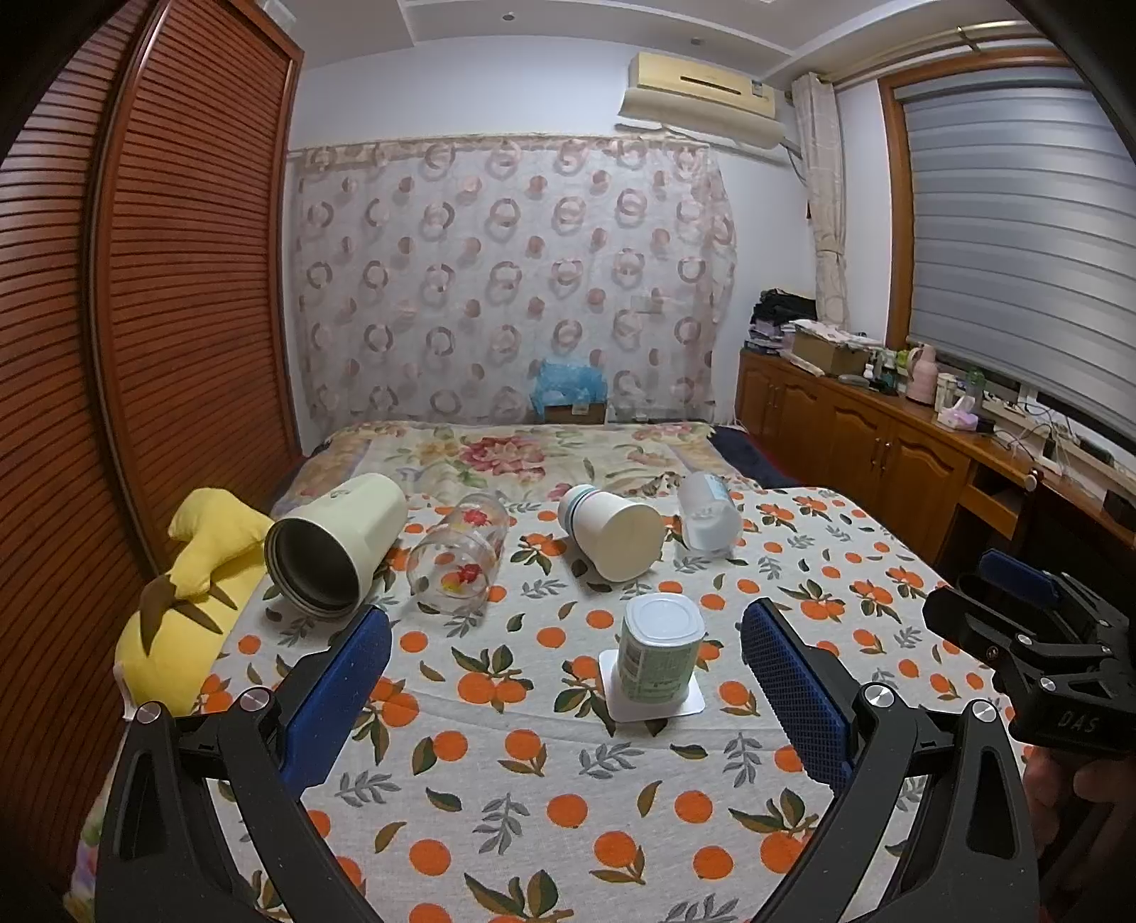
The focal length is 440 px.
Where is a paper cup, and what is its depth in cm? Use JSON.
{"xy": [611, 533], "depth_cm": 34.4}
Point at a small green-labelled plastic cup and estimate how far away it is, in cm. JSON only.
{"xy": [657, 650], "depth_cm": 22.2}
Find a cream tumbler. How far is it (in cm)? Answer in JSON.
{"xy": [338, 544], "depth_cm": 27.2}
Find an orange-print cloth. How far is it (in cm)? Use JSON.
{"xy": [569, 817], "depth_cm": 17.8}
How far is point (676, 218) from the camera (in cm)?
191.6
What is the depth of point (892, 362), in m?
1.536
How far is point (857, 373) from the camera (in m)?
1.588
